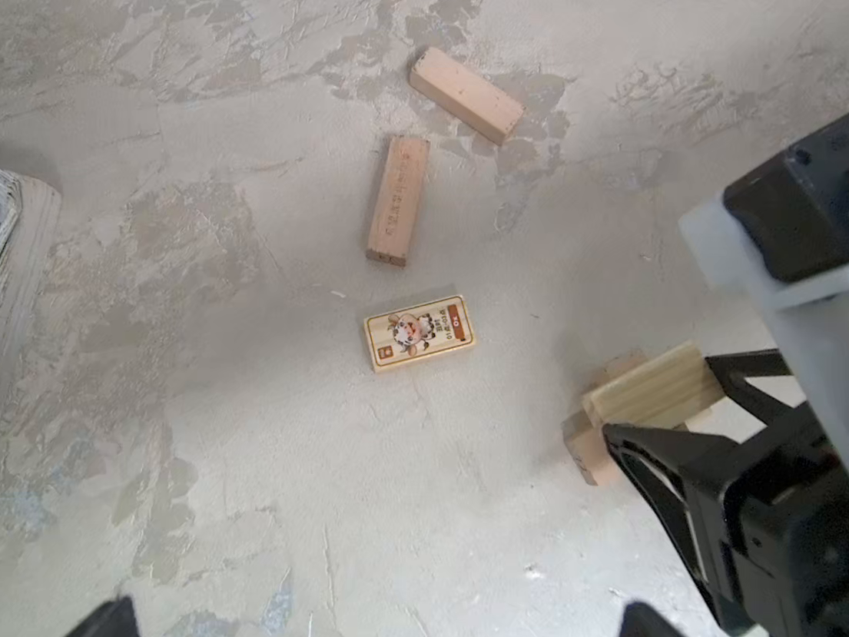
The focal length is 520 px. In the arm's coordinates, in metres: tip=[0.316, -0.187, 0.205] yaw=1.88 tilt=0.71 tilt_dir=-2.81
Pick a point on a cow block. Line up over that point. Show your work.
Cow block: pixel (419, 333)
Spot straight below the gripper: (380, 477)
Offset right in the image ≈ 0.023 m
Offset up in the image ≈ 0.072 m
Image right, in the arm's axes = (cos(yaw), sin(yaw)) = (cos(1.88), sin(1.88)) = (-0.304, 0.953)
Image up, in the arm's axes = (-sin(yaw), cos(yaw)) = (-0.953, -0.304)
Move = offset right * image right + offset up * image up = 0.023 * (-0.304, 0.953) + 0.072 * (-0.953, -0.304) = (-0.076, 0.000) m
New position = tip + move = (0.316, -0.187) + (-0.076, 0.000) = (0.240, -0.187) m
Distance to move = sqrt((-0.076)^2 + 0.000^2) = 0.076 m
Lined up to begin with (within 0.02 m)? 0.076 >= 0.02, so no
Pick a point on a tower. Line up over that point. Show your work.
Tower: pixel (630, 399)
Spot straight below the gripper: (380, 477)
Offset right in the image ≈ 0.122 m
Offset up in the image ≈ 0.037 m
Image right, in the arm's axes = (cos(yaw), sin(yaw)) = (cos(1.88), sin(1.88)) = (-0.304, 0.953)
Image up, in the arm's axes = (-sin(yaw), cos(yaw)) = (-0.953, -0.304)
Move = offset right * image right + offset up * image up = 0.122 * (-0.304, 0.953) + 0.037 * (-0.953, -0.304) = (-0.072, 0.105) m
New position = tip + move = (0.316, -0.187) + (-0.072, 0.105) = (0.244, -0.082) m
Distance to move = sqrt((-0.072)^2 + 0.105^2) = 0.127 m
Lined up to begin with (within 0.02 m)? 0.127 >= 0.02, so no
